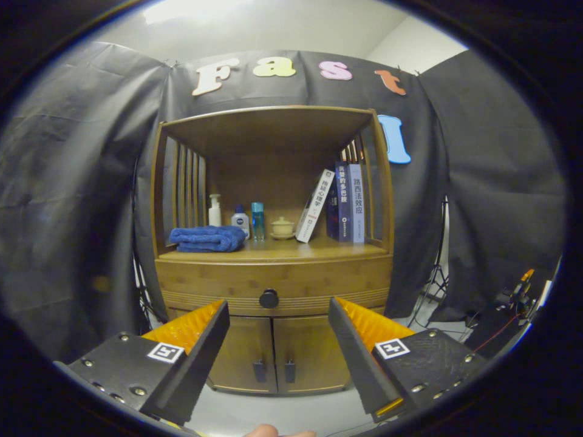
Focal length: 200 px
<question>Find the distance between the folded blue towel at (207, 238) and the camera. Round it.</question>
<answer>It's 0.44 meters away.</answer>
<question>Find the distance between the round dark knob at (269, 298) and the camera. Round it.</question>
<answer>It's 0.34 meters away.</answer>
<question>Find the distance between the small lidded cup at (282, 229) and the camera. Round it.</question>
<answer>It's 0.64 meters away.</answer>
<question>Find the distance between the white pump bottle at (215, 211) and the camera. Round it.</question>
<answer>It's 0.66 meters away.</answer>
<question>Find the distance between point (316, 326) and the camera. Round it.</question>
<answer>It's 0.38 meters away.</answer>
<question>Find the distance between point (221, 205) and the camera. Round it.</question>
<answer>It's 0.73 meters away.</answer>
